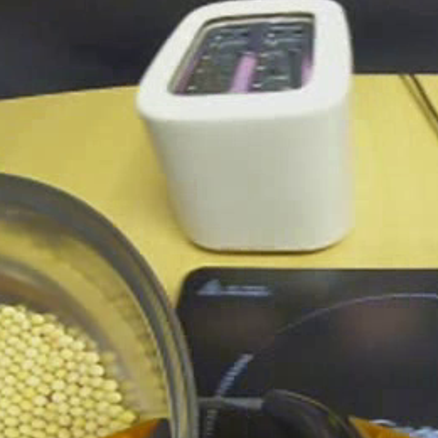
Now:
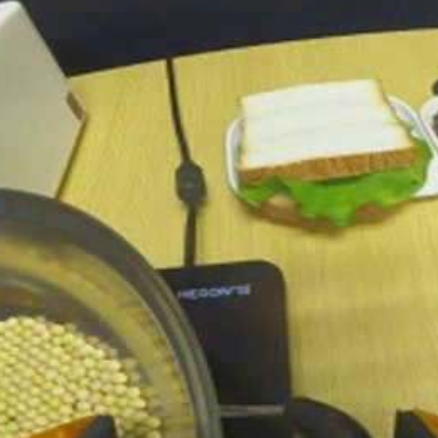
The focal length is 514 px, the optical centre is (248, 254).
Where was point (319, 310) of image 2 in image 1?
out of view
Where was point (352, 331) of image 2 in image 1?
out of view
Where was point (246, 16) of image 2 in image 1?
out of view
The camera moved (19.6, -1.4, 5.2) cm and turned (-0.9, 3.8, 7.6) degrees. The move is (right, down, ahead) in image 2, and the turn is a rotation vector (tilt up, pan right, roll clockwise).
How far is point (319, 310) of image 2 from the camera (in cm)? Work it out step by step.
Match in image 1: out of view, so can't triangulate
Depth by eye ≈ 25.7 cm
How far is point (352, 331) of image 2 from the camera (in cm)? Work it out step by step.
Match in image 1: out of view, so can't triangulate
Depth by eye ≈ 24.6 cm
